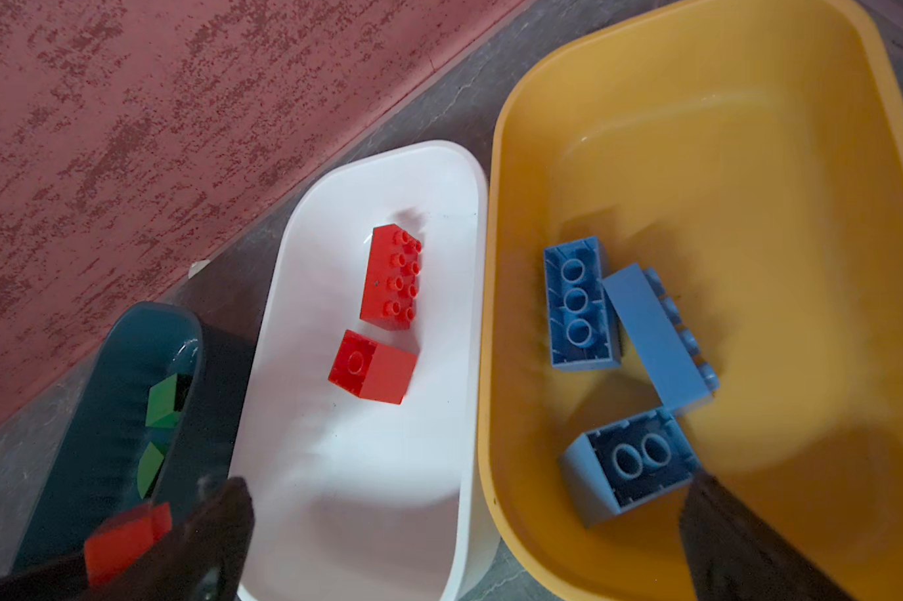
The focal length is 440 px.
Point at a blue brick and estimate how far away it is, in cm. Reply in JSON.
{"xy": [685, 381], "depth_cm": 18.9}
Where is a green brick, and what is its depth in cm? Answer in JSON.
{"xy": [146, 463], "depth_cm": 35.7}
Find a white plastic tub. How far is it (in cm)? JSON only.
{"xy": [374, 542], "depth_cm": 27.0}
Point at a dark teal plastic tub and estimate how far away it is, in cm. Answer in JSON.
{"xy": [159, 342], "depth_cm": 42.2}
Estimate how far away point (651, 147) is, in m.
0.264
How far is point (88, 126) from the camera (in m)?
0.361
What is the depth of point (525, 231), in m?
0.252
